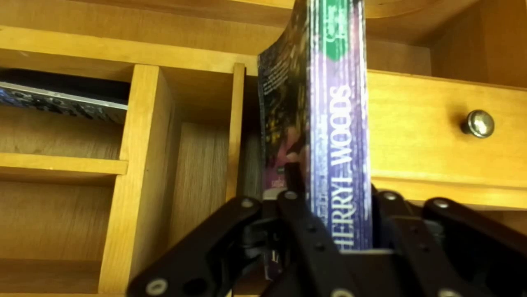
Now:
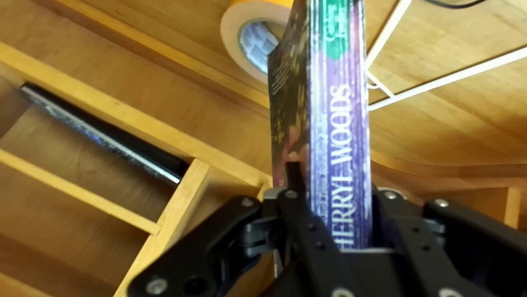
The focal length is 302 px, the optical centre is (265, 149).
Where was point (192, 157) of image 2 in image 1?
[132, 65]
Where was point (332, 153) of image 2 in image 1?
moved
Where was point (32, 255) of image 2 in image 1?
[4, 263]
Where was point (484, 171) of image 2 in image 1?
out of view
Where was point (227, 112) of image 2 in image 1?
[168, 27]
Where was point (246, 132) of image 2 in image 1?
[199, 42]
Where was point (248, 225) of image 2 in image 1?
on the gripper
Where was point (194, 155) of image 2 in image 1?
[132, 60]
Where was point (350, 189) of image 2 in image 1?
moved
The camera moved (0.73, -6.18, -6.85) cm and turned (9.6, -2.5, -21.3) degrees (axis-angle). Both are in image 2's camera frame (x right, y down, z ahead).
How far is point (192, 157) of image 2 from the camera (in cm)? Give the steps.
Match in image 1: (132, 65)
Lens distortion: small
Without the rotation = (132, 65) rotated by (-9.6, 2.5, 21.3) degrees = (180, 80)
Parallax in y = 80 − 157 = -77 px
Pixels from centre = 80 − 149 = -69 px
Depth = (focal length × move down − pixels from centre × move ahead) ÷ parallax = (302 × (-6.18) − (-69) × (-6.85)) ÷ (-77) = (-1866.36 − 472.65) ÷ (-77) = -2339.01 ÷ (-77) = 30.4 cm
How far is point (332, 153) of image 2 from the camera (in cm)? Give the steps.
Match in image 1: it moved, so can't triangulate
Depth by eye ≈ 13.5 cm
